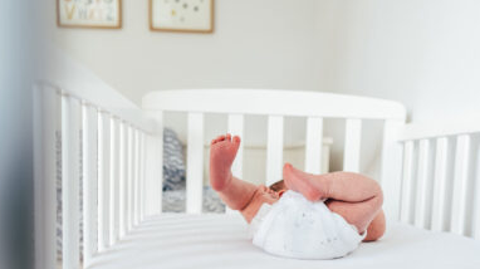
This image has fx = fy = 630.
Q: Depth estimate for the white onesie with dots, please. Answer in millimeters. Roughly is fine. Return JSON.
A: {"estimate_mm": 891}
